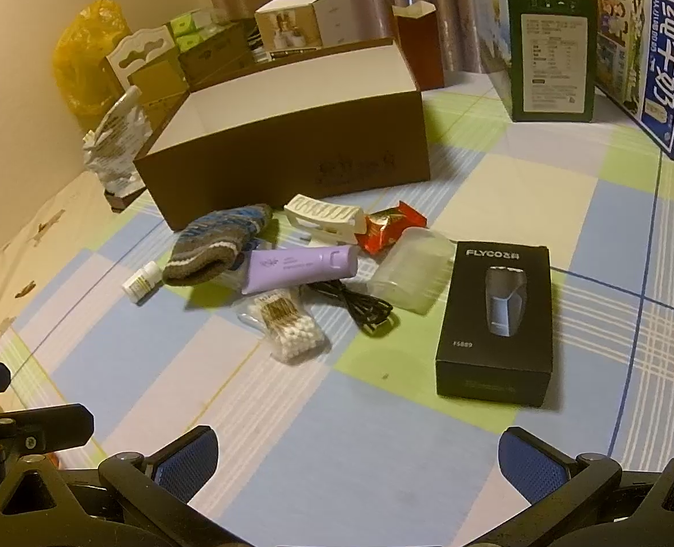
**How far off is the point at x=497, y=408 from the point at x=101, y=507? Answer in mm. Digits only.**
272

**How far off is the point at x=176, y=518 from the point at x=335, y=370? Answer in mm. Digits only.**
281

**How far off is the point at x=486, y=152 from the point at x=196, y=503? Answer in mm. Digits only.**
505

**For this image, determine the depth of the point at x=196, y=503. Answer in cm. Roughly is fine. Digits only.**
28

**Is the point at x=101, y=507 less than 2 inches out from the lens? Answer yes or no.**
No.

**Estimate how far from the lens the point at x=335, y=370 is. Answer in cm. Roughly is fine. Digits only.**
34

